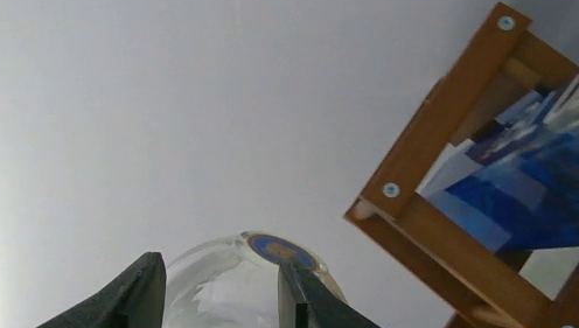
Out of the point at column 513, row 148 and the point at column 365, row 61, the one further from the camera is the point at column 365, row 61.
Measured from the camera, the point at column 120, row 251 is 52.7 cm away.
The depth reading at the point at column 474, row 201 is 29.4 cm.
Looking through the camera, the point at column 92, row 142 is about 40.7 cm away.
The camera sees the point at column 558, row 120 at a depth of 20.2 cm.
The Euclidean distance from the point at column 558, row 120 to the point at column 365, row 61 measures 17.9 cm.
